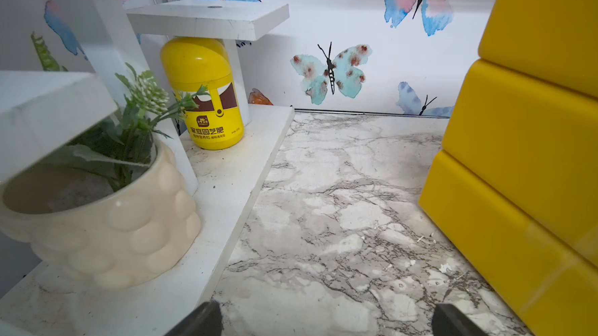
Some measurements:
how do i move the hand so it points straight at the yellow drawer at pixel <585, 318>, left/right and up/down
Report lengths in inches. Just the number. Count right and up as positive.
[+6.6, -2.0]
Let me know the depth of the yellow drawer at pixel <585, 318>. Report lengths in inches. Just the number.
5.8
